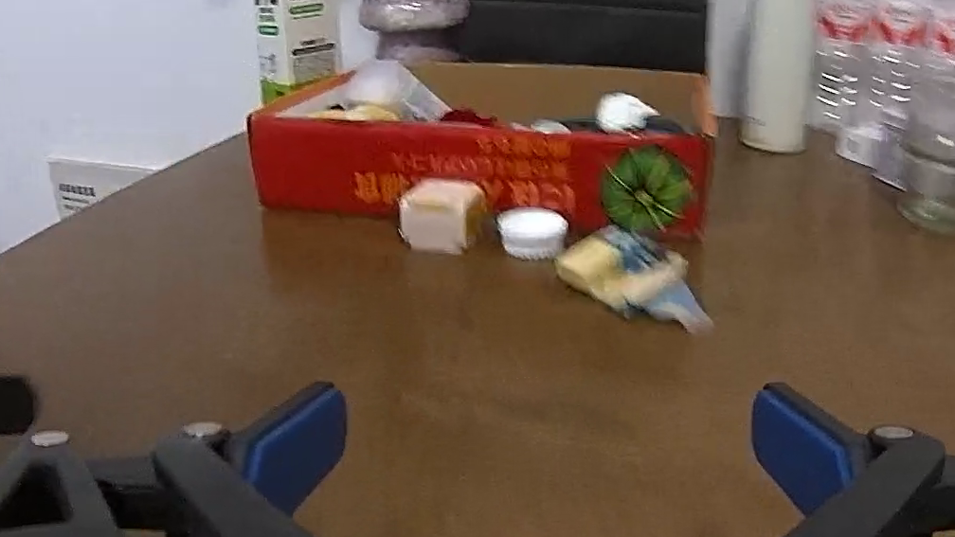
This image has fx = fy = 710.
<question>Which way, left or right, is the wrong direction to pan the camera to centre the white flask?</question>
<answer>left</answer>
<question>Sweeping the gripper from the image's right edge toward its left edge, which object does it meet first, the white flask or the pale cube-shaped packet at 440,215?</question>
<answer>the white flask</answer>
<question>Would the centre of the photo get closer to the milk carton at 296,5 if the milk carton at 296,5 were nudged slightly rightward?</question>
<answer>yes</answer>
